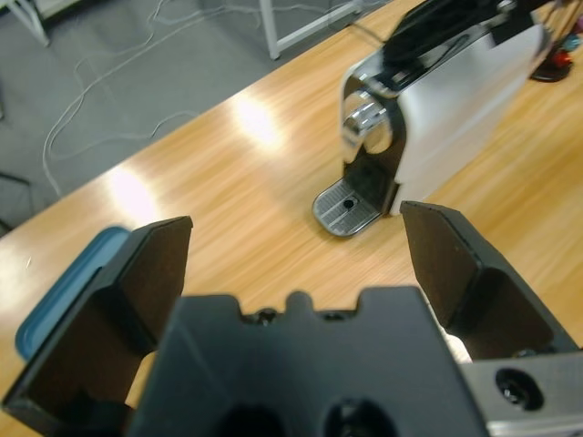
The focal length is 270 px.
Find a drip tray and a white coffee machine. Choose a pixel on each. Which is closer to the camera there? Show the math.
Drip tray: at (341, 209), depth ≈ 40.0 cm
White coffee machine: at (425, 100), depth ≈ 23.2 cm
Compare the depths: 23.2 < 40.0
Closer: white coffee machine
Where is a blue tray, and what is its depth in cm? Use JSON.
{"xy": [104, 246], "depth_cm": 45.1}
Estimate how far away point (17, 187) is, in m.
1.656
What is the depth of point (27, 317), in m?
0.410
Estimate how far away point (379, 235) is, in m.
0.403
